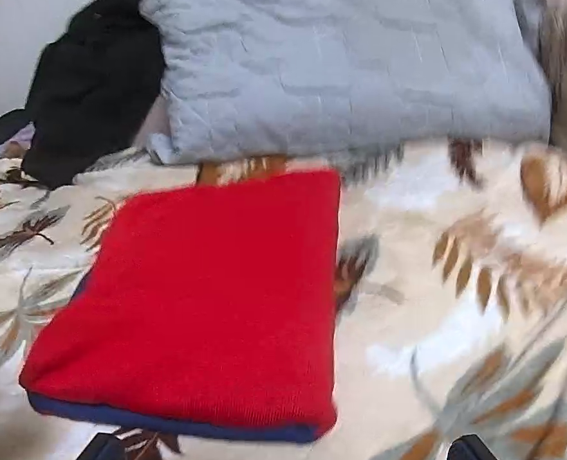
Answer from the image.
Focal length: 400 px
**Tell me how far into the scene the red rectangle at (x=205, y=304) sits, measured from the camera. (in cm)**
23.8

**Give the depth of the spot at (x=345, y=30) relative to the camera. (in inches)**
19.3

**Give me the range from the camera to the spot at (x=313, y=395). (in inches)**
7.4

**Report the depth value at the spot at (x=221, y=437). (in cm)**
19.2

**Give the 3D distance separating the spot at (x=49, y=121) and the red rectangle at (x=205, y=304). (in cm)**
56.2

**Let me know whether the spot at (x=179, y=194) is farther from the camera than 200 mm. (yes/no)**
yes

